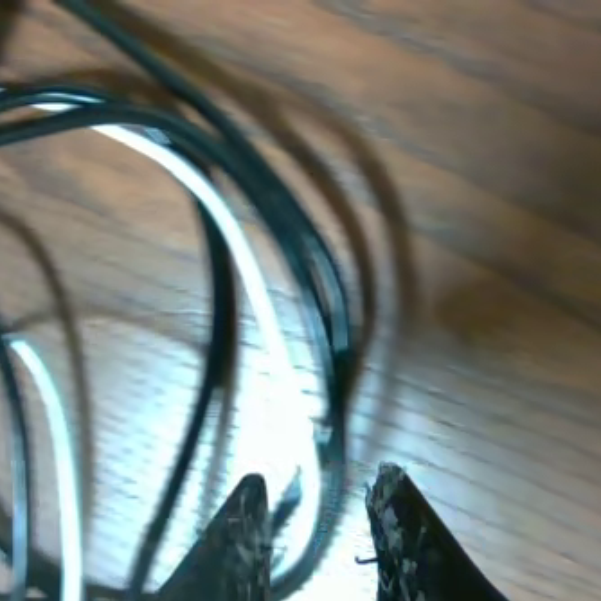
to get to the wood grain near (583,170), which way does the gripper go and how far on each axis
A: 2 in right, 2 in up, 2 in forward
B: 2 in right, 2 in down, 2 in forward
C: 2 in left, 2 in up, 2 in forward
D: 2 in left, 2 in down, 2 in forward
A
